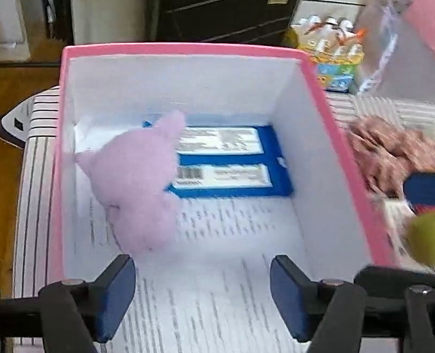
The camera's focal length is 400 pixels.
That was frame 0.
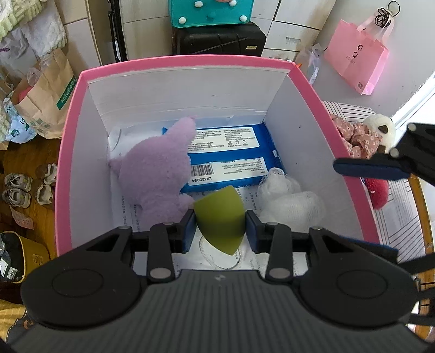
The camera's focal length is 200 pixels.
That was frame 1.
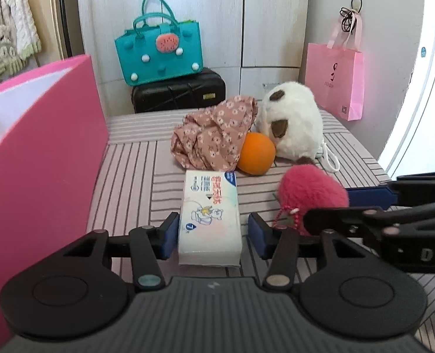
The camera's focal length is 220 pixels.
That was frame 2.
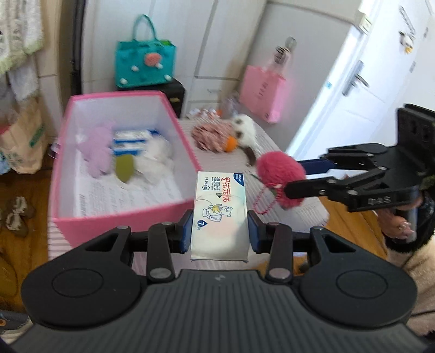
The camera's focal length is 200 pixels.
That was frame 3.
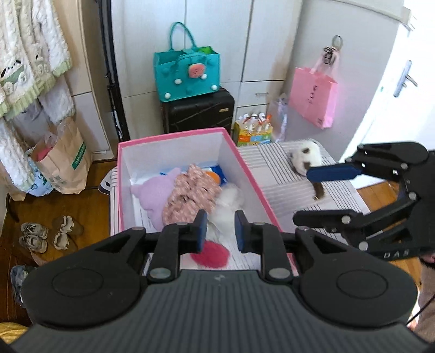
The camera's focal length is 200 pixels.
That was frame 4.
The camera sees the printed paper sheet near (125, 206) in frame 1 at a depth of 19.3 cm.
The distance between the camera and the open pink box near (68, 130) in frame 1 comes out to 10.7 cm.
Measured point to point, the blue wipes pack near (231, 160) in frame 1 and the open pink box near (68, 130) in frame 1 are 16.4 cm apart.
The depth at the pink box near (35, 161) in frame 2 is 9.3 cm.
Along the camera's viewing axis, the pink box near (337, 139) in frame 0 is 29.8 cm out.
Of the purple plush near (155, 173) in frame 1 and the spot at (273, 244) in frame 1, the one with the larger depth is the purple plush near (155, 173) in frame 1.
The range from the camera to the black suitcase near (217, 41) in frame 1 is 61.9 cm.
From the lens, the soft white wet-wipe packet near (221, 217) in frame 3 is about 15.1 cm away.
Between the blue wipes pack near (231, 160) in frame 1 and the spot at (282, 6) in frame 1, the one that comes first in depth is the blue wipes pack near (231, 160) in frame 1.
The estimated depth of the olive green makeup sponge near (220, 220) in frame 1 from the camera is 14.4 cm.
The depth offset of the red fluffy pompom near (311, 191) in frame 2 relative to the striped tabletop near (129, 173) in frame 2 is -7.2 cm.
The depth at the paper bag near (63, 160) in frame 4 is 77.9 cm.
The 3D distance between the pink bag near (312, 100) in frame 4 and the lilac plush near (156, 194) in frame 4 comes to 96.8 cm.
